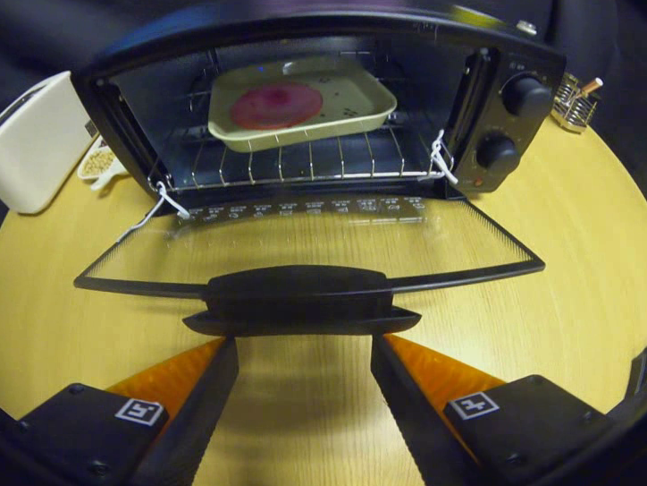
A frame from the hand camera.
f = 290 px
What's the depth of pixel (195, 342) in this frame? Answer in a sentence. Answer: In this image, the depth of pixel (195, 342) is roughly 20.6 cm.
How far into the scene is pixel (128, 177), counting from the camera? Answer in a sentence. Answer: The distance between the lens and pixel (128, 177) is 29.9 cm.
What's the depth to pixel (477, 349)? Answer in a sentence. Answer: The z-distance from the camera to pixel (477, 349) is 19.6 cm.
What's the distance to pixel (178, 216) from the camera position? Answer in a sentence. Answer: Pixel (178, 216) is at a depth of 26.7 cm.
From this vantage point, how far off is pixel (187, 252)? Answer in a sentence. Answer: Pixel (187, 252) sits 24.7 cm from the camera.
